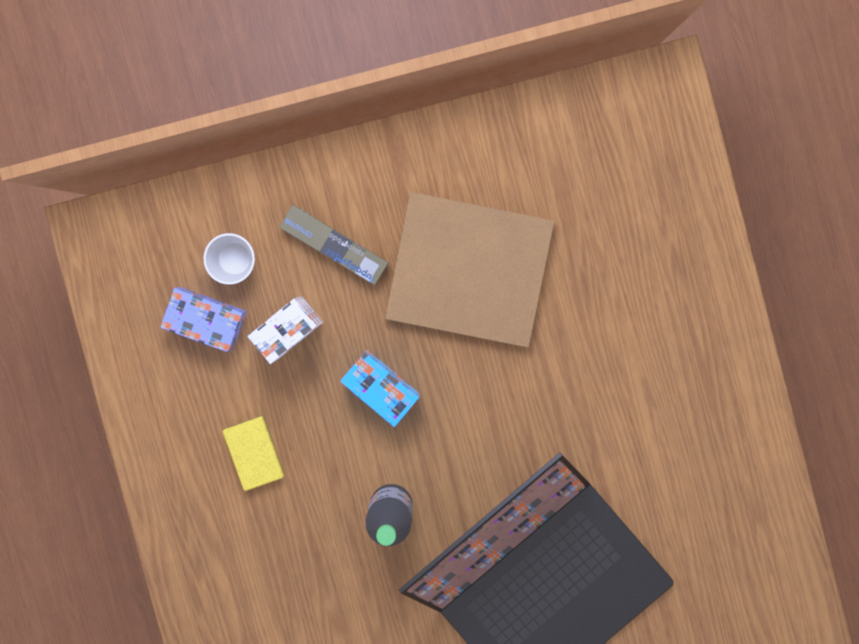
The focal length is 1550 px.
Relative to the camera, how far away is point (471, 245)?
269.7 centimetres

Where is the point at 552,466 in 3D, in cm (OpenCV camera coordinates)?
(20.3, 23.7, 255.0)

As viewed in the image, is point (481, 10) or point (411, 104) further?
point (481, 10)

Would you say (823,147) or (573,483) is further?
(823,147)

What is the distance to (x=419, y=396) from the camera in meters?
2.69

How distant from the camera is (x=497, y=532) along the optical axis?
2620mm

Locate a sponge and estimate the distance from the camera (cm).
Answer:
[253, 453], 272.0 cm

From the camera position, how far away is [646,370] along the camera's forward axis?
273.7cm

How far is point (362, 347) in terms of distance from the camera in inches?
107.75

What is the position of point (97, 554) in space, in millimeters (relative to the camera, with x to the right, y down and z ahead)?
(-738, 518, 3455)

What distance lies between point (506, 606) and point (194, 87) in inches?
54.30

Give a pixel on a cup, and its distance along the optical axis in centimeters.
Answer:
[228, 258], 272.7 centimeters

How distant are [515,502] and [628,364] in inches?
13.76

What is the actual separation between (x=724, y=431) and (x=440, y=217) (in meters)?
0.63

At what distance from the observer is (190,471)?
2748 millimetres

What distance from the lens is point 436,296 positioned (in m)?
2.70

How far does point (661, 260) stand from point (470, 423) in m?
0.44

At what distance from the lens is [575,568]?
274.1cm

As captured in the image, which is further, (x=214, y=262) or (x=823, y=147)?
(x=823, y=147)
